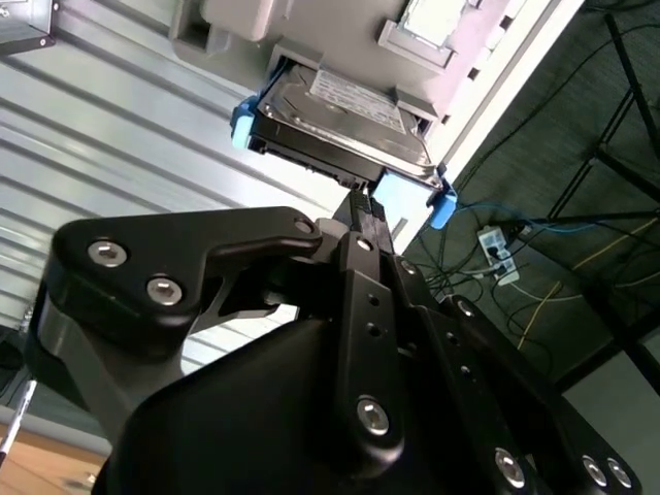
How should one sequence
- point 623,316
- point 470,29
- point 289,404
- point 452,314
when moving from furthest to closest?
point 623,316 > point 470,29 > point 452,314 > point 289,404

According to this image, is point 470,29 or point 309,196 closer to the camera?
point 470,29

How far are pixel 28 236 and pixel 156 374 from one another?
1.510ft

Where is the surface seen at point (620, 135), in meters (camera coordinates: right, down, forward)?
(0.821, -0.310, 1.136)

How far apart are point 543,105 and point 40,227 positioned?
3.925ft

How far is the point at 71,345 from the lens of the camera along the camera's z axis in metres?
0.073

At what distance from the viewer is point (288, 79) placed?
24.3 centimetres

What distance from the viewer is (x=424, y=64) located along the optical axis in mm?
301

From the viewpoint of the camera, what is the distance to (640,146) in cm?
115.0

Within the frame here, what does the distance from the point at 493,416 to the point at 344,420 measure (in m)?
0.033

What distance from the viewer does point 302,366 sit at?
0.078 meters

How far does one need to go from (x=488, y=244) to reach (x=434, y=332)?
1.351 metres

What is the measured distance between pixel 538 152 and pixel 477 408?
1.299 metres

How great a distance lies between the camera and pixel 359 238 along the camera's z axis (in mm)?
127

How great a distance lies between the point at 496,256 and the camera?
1.361 m

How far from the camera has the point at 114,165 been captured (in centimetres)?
37.8

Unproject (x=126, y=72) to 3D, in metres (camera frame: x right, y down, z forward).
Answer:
(-0.167, -0.142, 0.333)

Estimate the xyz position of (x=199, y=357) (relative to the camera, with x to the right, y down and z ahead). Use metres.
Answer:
(-0.164, 0.142, 0.517)

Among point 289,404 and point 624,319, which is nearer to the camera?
point 289,404

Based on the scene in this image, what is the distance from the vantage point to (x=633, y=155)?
45.82 inches

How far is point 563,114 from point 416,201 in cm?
116.2

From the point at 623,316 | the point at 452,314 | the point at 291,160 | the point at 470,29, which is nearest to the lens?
the point at 452,314

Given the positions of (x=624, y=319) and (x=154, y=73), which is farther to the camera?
(x=624, y=319)
